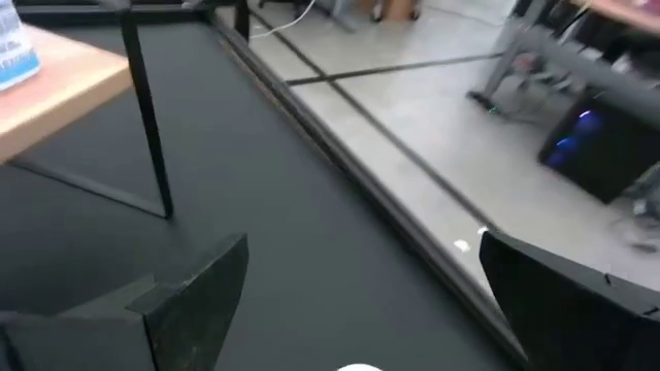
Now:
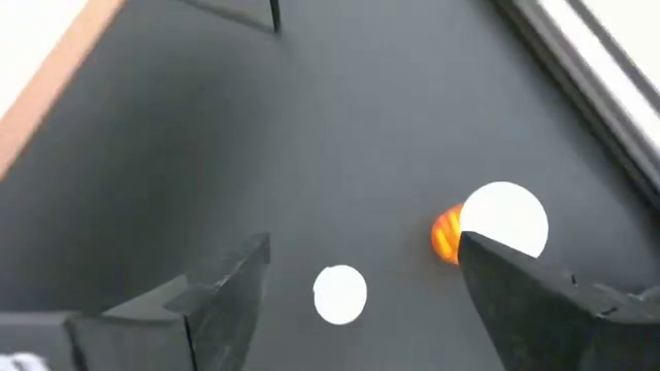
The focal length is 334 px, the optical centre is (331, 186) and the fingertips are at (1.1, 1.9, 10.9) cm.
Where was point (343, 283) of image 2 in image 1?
out of view
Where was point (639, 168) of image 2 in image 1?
[508, 341]
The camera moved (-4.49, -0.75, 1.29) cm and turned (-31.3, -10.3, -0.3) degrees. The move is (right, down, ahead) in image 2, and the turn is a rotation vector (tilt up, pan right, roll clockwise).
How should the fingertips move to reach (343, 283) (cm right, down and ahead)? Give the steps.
Same point in image 1: out of view, so can't triangulate
Depth by eye ≈ 16.9 cm
Right of the camera = (x - centre x) * depth / focal length = (343 - 331) * 16.9 / 334 = 0.6 cm
Down from the camera = (y - centre y) * depth / focal length = (283 - 186) * 16.9 / 334 = 4.9 cm
From the fingertips = (right, down, depth) - fingertips = (0.6, 4.9, 16.9) - (1.1, 1.9, 10.9) = (-0.5, 3.0, 6.0) cm
Between the fingers? no
